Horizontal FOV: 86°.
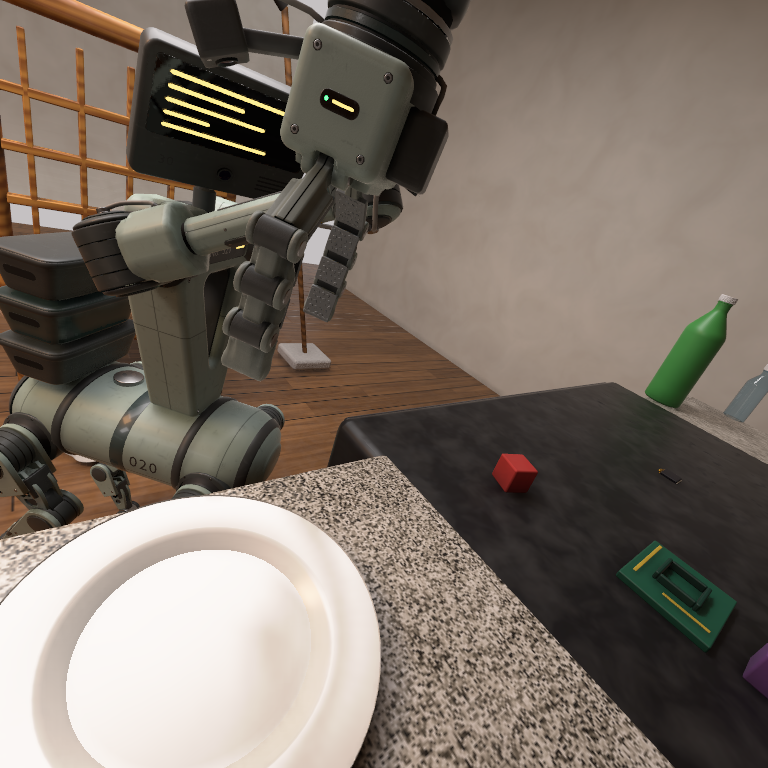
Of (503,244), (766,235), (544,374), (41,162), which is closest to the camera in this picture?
(766,235)

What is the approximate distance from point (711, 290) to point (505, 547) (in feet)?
7.767

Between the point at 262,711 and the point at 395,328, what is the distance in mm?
3724

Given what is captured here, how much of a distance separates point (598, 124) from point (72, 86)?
4.815 metres

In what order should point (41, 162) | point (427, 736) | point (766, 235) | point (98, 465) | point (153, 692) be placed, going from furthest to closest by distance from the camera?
point (41, 162)
point (766, 235)
point (98, 465)
point (427, 736)
point (153, 692)

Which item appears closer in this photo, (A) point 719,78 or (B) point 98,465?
(B) point 98,465

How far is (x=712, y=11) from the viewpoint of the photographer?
2.054 m

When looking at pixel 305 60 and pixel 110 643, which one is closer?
pixel 305 60

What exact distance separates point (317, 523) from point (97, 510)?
127.4 cm

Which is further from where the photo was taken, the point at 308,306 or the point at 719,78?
the point at 719,78

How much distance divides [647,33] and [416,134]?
3.110 m

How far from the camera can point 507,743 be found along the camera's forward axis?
298 millimetres

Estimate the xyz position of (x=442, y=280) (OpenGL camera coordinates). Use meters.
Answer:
(0.508, 0.898, -3.553)

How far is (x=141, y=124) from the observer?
549 millimetres

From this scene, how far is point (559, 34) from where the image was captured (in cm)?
264.7

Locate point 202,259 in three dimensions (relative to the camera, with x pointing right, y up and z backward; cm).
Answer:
(-25.8, 17.7, -58.2)

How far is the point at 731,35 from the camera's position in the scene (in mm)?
2005

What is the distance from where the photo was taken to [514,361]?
120.15 inches

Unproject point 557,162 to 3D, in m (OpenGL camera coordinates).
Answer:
(1.148, 1.466, -2.709)

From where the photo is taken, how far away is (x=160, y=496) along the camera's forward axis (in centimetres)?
144.8

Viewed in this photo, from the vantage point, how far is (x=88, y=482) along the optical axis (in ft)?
4.639

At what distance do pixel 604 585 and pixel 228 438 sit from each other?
2.315ft

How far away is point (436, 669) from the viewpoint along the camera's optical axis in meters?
0.331
